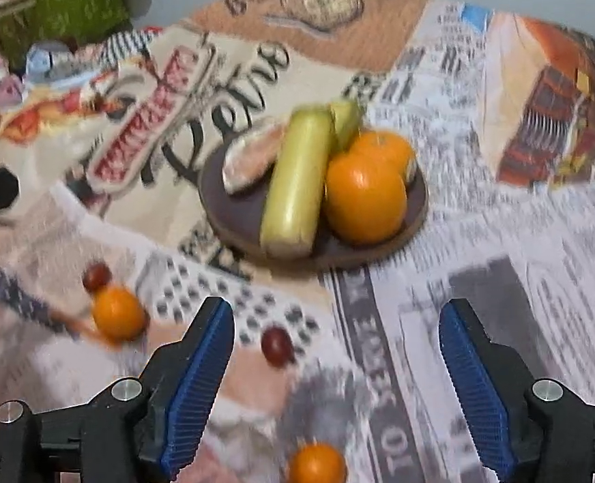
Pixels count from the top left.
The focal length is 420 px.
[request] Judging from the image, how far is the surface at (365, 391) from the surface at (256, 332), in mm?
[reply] 80 mm.
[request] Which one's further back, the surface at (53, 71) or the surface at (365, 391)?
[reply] The surface at (53, 71).
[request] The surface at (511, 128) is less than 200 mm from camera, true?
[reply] Nope.
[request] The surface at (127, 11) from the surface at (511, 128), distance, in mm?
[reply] 1717 mm.
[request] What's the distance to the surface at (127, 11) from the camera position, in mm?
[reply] 1519 mm.
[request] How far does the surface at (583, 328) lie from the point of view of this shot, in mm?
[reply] 255 mm.
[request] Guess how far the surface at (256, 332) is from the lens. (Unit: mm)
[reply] 274 mm.
